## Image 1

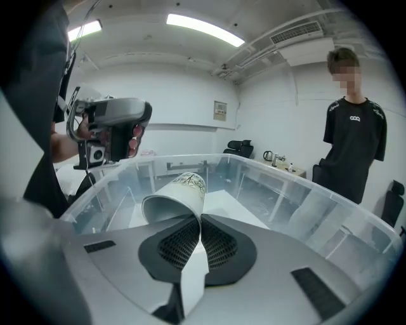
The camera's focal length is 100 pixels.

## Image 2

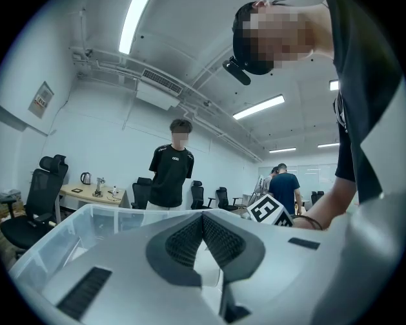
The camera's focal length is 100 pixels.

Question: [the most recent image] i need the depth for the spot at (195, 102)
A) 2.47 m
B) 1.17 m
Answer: A

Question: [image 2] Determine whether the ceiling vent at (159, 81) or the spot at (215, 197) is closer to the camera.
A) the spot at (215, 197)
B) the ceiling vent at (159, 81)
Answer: B

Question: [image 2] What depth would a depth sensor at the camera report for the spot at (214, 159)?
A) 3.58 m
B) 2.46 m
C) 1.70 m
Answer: A

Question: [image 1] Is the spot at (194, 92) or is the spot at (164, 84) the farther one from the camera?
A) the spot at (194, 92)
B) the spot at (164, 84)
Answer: A

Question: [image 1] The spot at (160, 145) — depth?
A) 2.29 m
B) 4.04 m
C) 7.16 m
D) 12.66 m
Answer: A

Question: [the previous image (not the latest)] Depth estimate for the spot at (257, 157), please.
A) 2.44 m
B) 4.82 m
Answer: A

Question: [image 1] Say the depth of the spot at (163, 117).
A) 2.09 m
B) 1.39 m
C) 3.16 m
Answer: A

